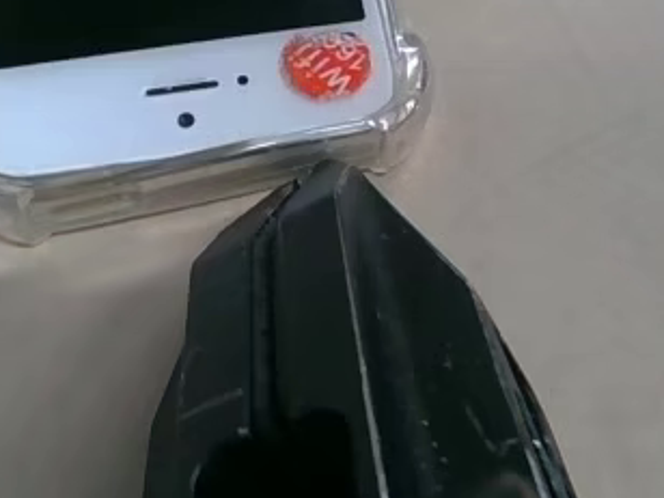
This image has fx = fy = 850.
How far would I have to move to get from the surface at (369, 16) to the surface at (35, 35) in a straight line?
4.3 centimeters.
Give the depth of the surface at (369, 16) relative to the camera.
11.1 centimeters.
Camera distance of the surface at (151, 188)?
10.3 centimeters.
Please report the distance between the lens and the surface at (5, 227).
10.2 centimeters.
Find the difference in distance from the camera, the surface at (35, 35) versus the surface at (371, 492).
4.6 centimeters.
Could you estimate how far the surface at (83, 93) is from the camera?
10.1 centimeters.
